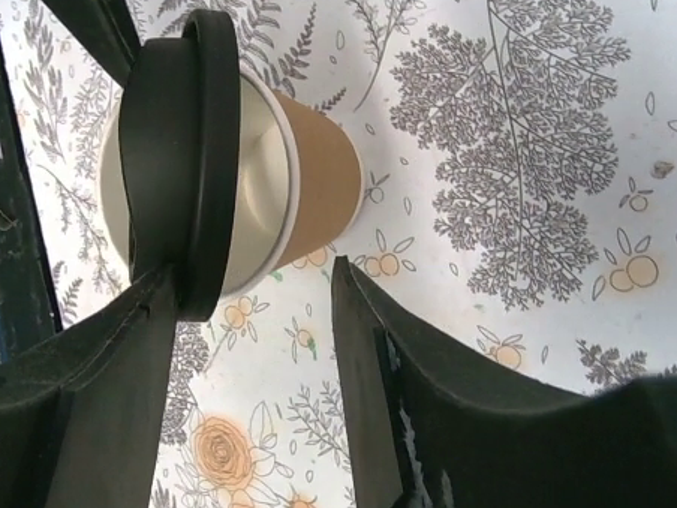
Along the gripper's pointing direction, the cup lies ahead of the fingertips by 0.039 m.
Lining my fingers up with the cup takes a sideways move of 0.014 m right.
